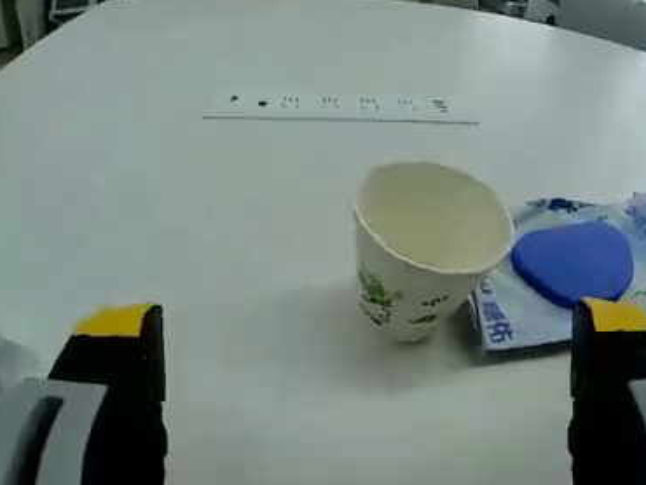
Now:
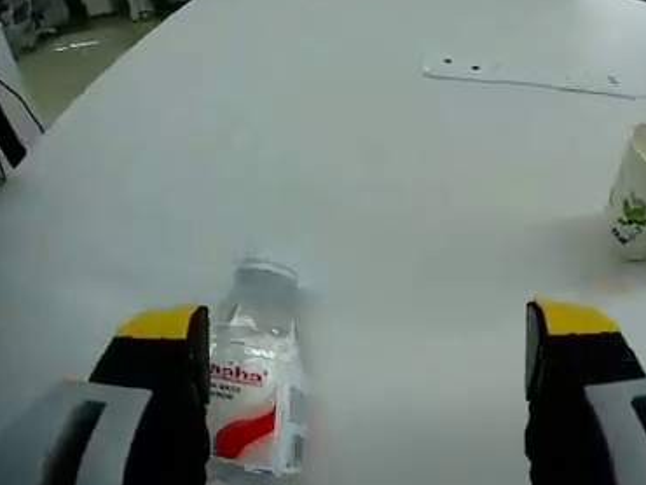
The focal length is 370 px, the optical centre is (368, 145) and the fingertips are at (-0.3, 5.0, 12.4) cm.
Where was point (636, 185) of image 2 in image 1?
[367, 259]
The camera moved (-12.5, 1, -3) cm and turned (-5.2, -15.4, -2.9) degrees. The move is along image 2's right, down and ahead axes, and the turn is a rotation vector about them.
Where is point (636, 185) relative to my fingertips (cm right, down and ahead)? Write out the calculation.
Match in image 1: (367, 259)
Lens distortion: too large to triangulate
Depth by eye ≈ 18.0 cm
Right of the camera ≈ 16.2 cm
Down from the camera ≈ 2.4 cm
Offset = (right, down, depth) − fingertips = (16.2, 2.4, 18.0) − (-0.3, 5.0, 12.4) = (16.5, -2.6, 5.6) cm
Would the fingertips close on that exact spot? no
